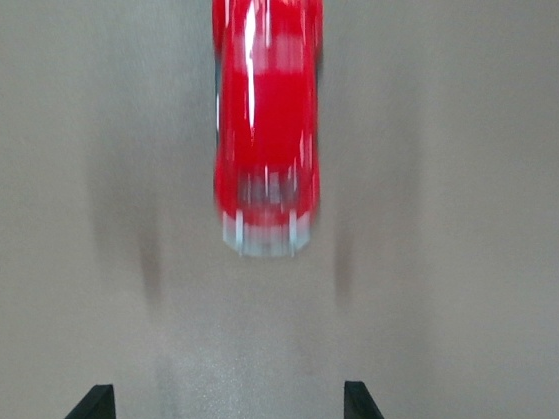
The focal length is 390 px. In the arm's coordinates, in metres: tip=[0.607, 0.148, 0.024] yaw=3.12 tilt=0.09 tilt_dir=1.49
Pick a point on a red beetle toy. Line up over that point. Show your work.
Red beetle toy: at (267, 40)
Spot straight below the gripper: (235, 358)
Offset right in the image ≈ 0.018 m
Offset up in the image ≈ 0.135 m
Image right, in the arm's axes = (cos(yaw), sin(yaw)) = (cos(3.12), sin(3.12)) = (-1.000, 0.022)
Image up, in the arm's axes = (-sin(yaw), cos(yaw)) = (-0.022, -1.000)
Move = offset right × image right + offset up × image up = 0.018 × (-1.000, 0.022) + 0.135 × (-0.022, -1.000) = (-0.021, -0.135) m
Target = tip + move = (0.607, 0.148) + (-0.021, -0.135) = (0.586, 0.013) m
Distance to move = √((-0.021)² + (-0.135)²) = 0.137 m
Lined up before moving (within 0.02 m)? 0.137 ≥ 0.02, so no
